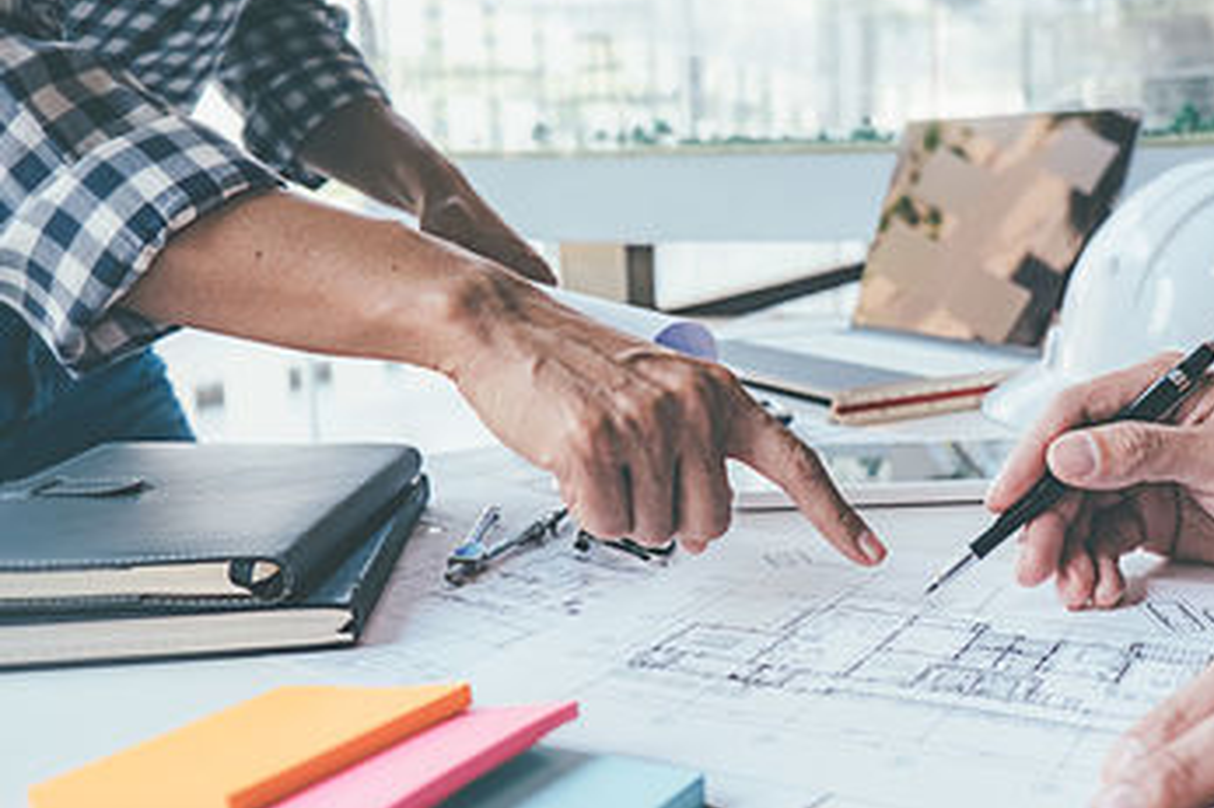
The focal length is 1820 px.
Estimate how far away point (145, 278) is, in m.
0.78
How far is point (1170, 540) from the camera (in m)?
0.79
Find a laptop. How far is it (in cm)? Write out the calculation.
Location: (956, 264)
Endpoints: (809, 400), (1121, 110)
Apparent size = sqrt((1121 - 809)**2 + (400 - 110)**2) = 426 px
Actual size ~ 29.7 cm
Distance = focal length * actual size / apparent size = 1820 * 29.7 / 426 = 126.9 cm
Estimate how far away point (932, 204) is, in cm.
133.1
